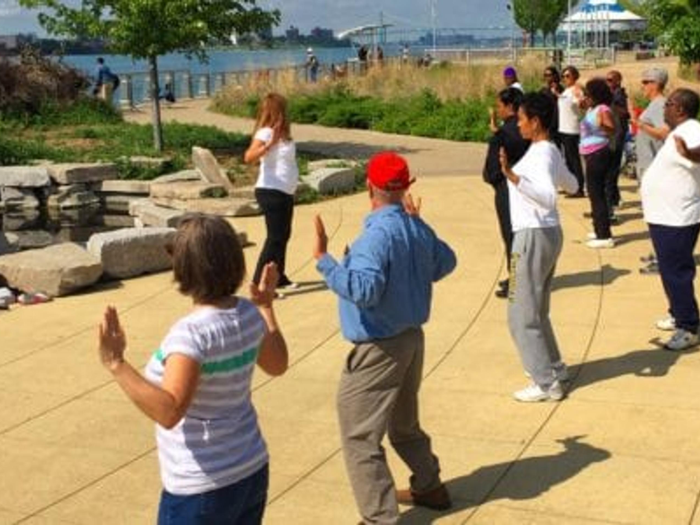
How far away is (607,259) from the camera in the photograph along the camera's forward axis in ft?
33.5

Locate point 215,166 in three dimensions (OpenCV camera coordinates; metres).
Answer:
(-1.78, -1.27, 14.19)

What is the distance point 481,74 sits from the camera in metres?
30.5

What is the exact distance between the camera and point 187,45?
57.1 ft

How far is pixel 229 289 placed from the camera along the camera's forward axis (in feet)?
10.9

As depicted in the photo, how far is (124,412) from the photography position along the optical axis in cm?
654

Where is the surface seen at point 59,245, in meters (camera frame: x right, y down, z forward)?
(-2.84, -0.17, 10.56)

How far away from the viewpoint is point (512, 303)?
6.21m

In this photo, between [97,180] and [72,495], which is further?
[97,180]

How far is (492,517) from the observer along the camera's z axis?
16.1 feet

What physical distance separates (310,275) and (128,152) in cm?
866

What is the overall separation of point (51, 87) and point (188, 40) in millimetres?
6726

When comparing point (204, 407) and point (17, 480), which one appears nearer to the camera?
point (204, 407)

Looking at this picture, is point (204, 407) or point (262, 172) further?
point (262, 172)

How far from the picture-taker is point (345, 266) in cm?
433

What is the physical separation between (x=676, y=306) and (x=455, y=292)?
2350 millimetres

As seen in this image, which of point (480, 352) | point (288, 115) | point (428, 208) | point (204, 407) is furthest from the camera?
point (428, 208)

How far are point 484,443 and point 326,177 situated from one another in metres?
9.23

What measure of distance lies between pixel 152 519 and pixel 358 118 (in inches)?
843

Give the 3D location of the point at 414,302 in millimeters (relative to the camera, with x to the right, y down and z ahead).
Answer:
(268, 168, 4437)

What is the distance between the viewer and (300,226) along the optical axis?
12.4 meters

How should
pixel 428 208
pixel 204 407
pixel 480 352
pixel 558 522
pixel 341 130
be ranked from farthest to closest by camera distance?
pixel 341 130, pixel 428 208, pixel 480 352, pixel 558 522, pixel 204 407

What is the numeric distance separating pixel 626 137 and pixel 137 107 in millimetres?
21030
